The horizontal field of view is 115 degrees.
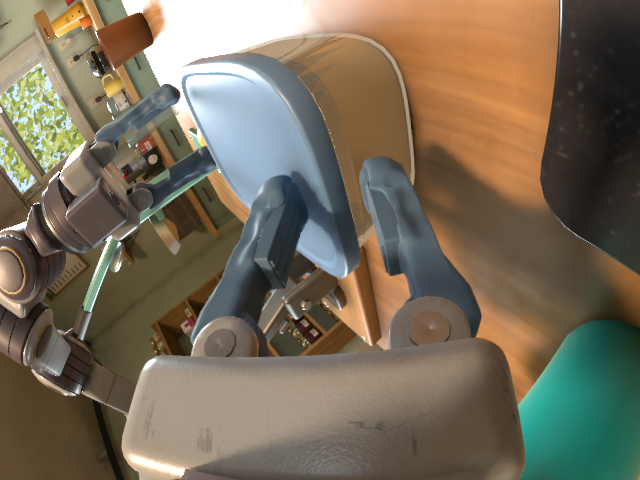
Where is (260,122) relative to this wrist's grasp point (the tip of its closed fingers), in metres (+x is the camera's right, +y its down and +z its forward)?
(-0.028, -0.027, -0.005)

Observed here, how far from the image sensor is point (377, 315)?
13.47 inches

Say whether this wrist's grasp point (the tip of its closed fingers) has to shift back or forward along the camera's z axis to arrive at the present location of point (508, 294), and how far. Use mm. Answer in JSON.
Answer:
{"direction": "forward", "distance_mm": 29}

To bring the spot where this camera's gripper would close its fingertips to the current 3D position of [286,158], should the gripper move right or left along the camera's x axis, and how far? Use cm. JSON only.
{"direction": "left", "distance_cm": 1.8}

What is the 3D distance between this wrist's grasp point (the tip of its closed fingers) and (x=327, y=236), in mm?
23

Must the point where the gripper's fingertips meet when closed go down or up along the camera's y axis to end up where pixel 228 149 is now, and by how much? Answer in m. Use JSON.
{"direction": "up", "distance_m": 0.034}

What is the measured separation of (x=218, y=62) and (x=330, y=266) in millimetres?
106

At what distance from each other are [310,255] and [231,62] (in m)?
0.11

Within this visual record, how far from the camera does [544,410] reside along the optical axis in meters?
0.09

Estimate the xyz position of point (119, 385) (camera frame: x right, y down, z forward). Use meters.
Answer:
(-0.321, 0.233, 0.403)

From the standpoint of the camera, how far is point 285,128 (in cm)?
10.3

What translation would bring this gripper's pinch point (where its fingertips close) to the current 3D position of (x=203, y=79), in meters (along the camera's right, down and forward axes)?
(-0.062, -0.060, 0.015)

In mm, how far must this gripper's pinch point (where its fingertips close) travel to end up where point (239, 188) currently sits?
115

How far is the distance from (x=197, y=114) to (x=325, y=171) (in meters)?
0.13

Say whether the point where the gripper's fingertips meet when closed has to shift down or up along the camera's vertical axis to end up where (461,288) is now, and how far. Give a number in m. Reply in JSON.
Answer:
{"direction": "down", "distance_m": 0.030}

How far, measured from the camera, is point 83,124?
1662 mm

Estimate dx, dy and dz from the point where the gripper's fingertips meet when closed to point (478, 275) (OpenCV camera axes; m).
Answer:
(0.084, 0.039, 0.042)

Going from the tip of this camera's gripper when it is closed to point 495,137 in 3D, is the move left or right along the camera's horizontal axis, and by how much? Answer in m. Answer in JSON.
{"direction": "right", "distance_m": 0.062}

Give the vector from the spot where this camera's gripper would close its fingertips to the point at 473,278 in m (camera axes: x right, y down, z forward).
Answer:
(0.084, 0.041, 0.047)

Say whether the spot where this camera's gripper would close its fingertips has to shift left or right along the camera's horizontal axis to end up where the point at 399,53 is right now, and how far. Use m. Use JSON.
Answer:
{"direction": "right", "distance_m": 0.028}
